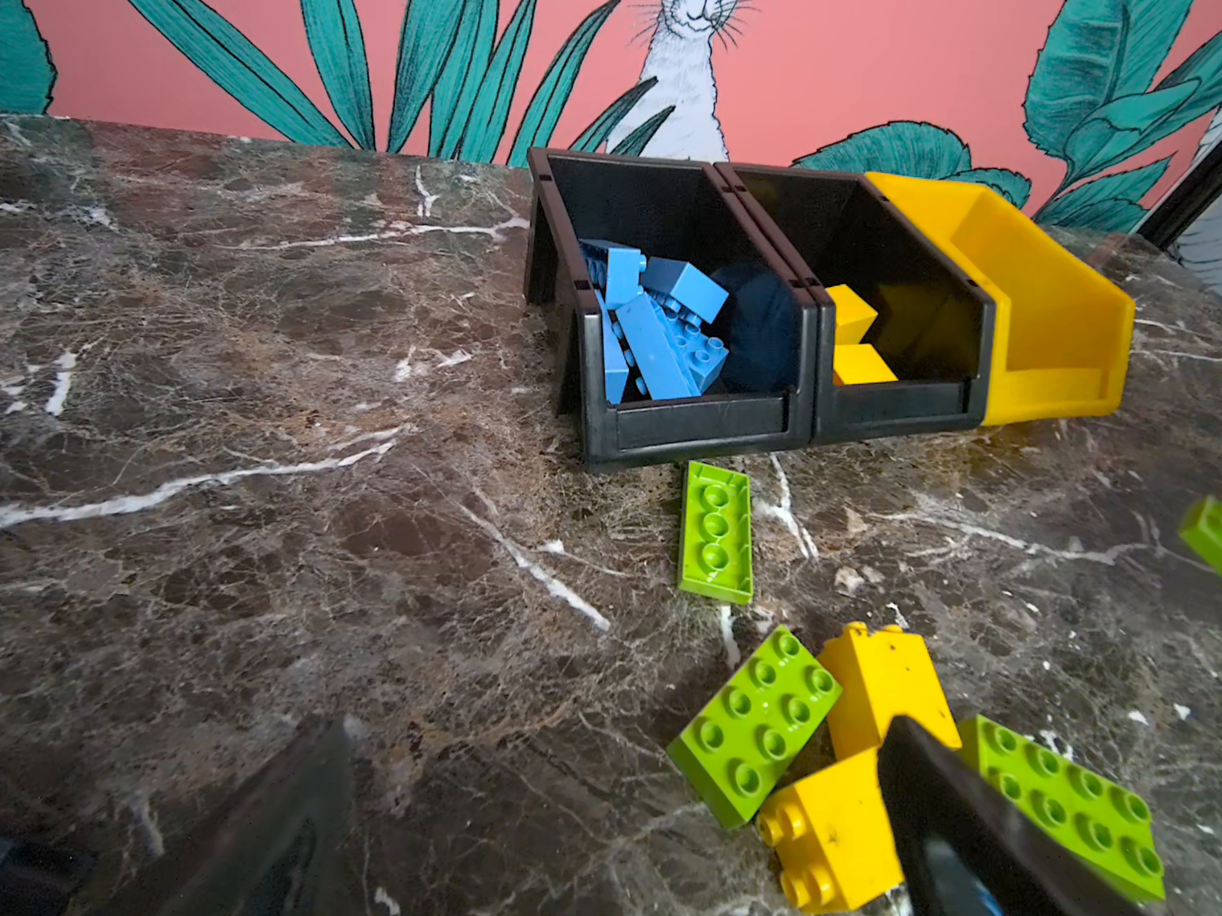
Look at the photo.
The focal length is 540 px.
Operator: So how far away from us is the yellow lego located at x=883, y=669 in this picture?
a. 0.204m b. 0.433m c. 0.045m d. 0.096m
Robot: a
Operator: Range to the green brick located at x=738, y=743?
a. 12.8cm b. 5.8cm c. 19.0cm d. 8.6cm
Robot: c
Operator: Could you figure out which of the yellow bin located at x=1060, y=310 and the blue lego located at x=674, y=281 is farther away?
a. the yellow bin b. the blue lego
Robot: a
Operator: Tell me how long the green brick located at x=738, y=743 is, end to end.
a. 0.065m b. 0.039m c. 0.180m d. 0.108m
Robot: a
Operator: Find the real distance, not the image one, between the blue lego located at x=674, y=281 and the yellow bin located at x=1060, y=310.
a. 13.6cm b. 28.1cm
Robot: b
